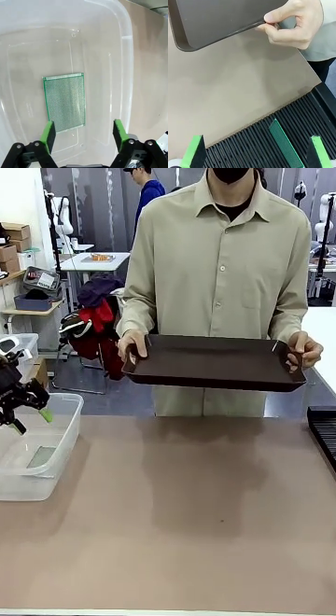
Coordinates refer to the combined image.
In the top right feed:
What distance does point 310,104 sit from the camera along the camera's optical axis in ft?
1.541

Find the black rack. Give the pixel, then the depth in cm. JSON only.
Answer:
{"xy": [237, 165], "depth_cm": 43.2}

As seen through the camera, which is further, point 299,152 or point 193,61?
point 193,61

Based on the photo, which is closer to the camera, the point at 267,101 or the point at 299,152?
the point at 299,152

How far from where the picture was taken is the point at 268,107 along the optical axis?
0.499m

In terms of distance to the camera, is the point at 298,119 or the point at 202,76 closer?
the point at 298,119

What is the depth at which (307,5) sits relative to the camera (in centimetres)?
31.7

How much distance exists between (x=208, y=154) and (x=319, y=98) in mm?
307

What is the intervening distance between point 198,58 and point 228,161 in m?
0.326

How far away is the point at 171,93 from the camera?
0.546 m

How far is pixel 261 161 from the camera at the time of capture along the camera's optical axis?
42.9 centimetres

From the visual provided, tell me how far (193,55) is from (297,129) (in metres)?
0.385

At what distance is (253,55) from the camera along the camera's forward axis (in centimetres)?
56.3

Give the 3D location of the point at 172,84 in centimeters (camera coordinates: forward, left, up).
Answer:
(55.9, 24.5, 0.0)

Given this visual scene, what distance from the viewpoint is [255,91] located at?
51.9 centimetres

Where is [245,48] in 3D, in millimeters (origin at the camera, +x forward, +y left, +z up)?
(575, 20, 106)

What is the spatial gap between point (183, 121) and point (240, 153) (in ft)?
0.618

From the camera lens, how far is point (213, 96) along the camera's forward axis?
527 millimetres
